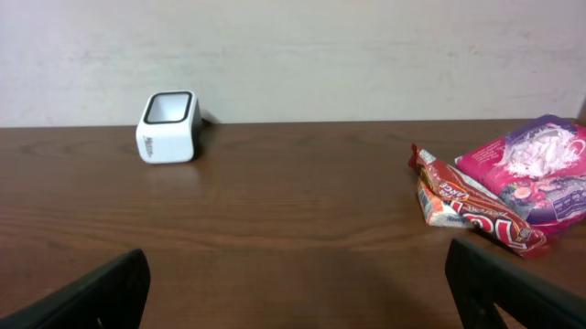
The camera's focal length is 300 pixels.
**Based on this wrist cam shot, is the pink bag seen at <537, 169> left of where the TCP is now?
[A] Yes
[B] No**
B

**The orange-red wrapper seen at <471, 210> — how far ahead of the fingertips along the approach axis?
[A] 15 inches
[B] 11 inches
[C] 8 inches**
C

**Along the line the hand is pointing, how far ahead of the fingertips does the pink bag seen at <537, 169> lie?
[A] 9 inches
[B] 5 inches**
A

